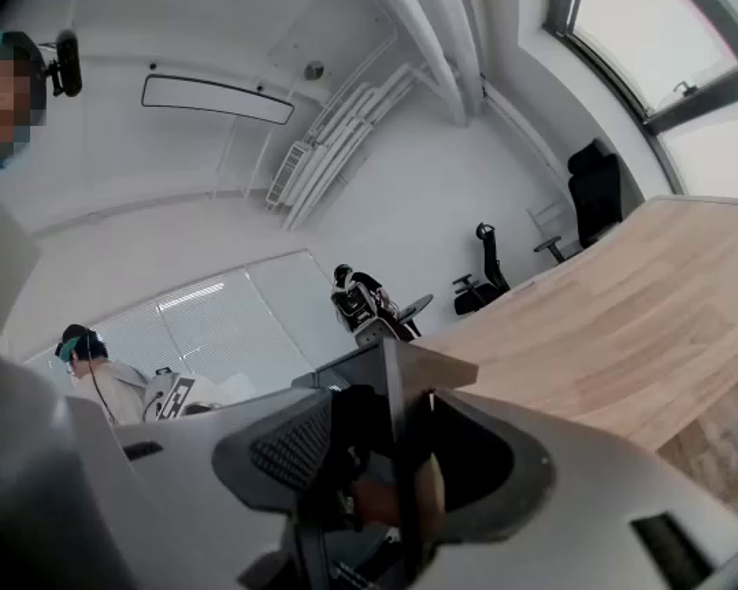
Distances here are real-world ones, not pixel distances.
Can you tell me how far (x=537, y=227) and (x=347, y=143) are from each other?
7.670 feet

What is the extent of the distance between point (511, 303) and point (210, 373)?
2379 millimetres

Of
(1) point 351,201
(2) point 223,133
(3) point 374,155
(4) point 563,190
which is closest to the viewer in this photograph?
(4) point 563,190

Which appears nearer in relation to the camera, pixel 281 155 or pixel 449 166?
pixel 449 166

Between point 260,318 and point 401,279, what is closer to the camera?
point 260,318

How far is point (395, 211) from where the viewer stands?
2.461 m

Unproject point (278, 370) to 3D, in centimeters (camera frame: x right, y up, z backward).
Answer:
(-97.0, -80.9, -207.7)

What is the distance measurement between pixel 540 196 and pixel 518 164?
0.395 metres

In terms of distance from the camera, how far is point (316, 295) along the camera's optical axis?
285.3 cm

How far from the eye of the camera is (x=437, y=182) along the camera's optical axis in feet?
6.958

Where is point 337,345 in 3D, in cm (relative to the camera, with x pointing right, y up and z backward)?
(-41.4, -66.6, -267.6)

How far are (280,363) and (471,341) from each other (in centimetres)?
204.9

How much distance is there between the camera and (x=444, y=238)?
7.457ft

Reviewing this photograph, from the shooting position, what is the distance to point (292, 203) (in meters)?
2.624

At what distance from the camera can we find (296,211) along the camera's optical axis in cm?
269.5

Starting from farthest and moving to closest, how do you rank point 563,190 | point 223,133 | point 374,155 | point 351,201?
point 351,201 → point 374,155 → point 223,133 → point 563,190

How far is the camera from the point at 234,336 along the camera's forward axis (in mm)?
1968

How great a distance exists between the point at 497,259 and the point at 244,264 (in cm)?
300.2

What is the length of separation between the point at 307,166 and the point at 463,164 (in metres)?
1.810

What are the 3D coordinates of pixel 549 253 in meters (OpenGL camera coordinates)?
(1.896, 0.423, -1.723)

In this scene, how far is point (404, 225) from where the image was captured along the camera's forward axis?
245.1 cm

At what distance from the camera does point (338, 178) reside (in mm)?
2704
